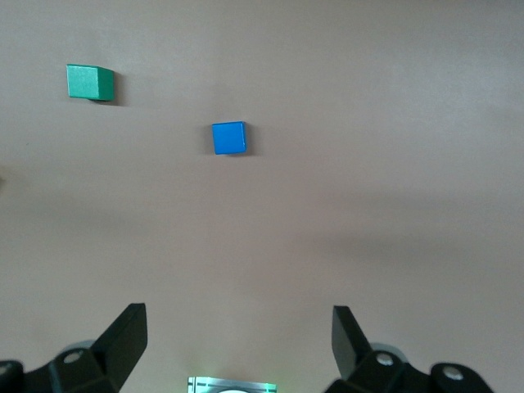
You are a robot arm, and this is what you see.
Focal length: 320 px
Input: If the image were mirrored left-to-right, which side would the blue block seen at 228,134 be on relative to the green block seen at 92,82, right or left?
Output: left
Input: In a horizontally flipped copy of this photo, which side of the blue block seen at 228,134 would the green block seen at 92,82 be on: left or right?
Output: right
